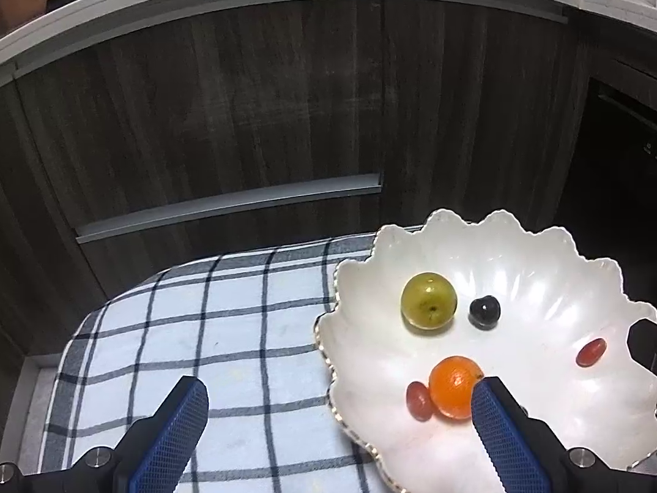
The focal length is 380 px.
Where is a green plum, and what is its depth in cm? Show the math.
Pixel: (428, 301)
Opposite edges: (428, 272), (428, 331)
Apparent size = 331 − 272 = 59 px
Real size ≈ 4.9 cm
Distance from the camera = focal length × real size ÷ apparent size = 380 × 4.9 ÷ 59 = 31.6 cm
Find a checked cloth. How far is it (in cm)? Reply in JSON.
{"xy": [234, 353], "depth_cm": 31.8}
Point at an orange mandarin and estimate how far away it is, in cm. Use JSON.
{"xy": [454, 386], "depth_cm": 24.2}
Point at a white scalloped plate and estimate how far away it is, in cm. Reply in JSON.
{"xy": [583, 409], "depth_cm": 24.9}
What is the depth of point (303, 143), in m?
0.578
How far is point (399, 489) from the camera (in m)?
0.172
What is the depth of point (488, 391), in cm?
10.2
